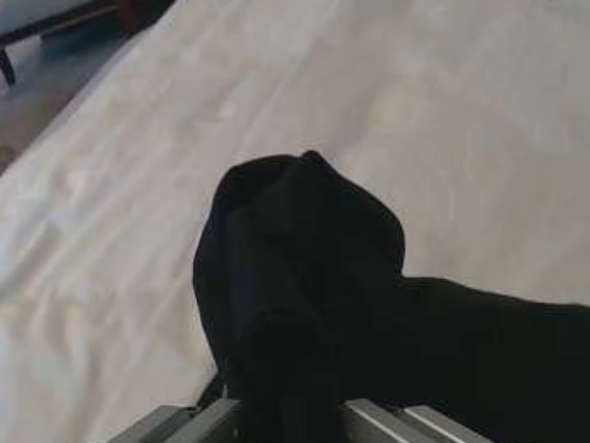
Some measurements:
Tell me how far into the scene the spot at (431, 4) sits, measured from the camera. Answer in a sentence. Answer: The depth of the spot at (431, 4) is 24.9 in.
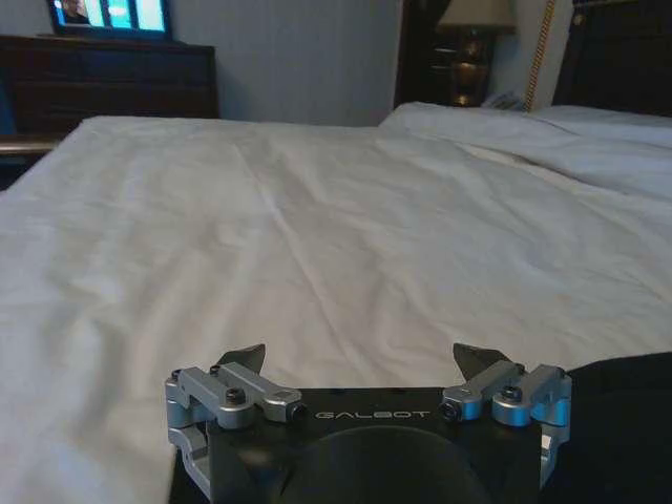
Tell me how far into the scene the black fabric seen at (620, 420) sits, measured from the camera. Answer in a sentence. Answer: The depth of the black fabric seen at (620, 420) is 10.7 in.
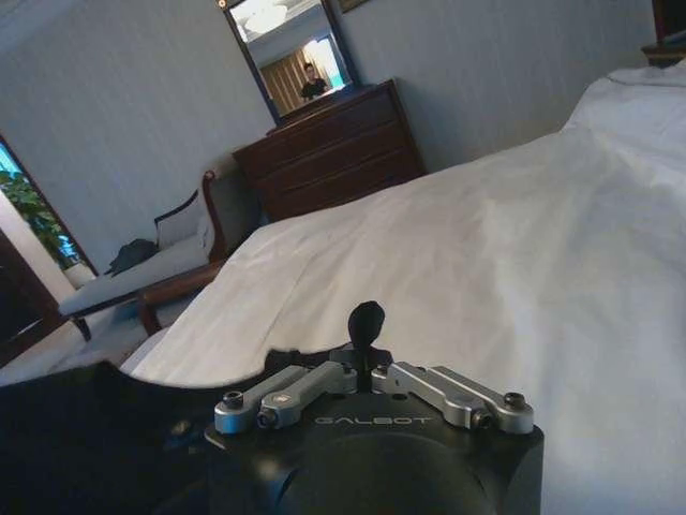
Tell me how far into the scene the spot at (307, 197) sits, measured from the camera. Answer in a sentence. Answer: The depth of the spot at (307, 197) is 113.4 in.
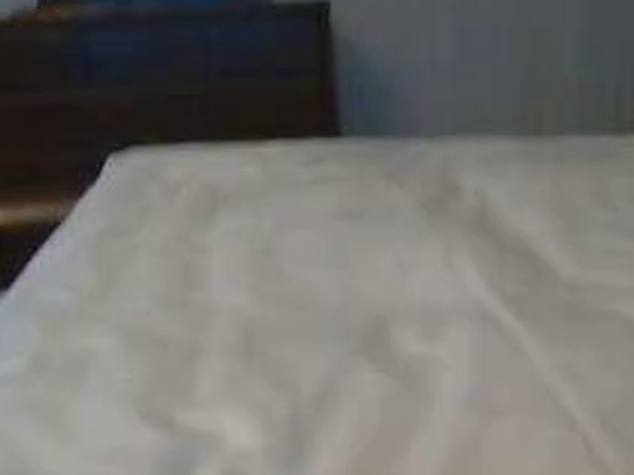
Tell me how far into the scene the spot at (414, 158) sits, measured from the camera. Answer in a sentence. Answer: The depth of the spot at (414, 158) is 52.9 in.
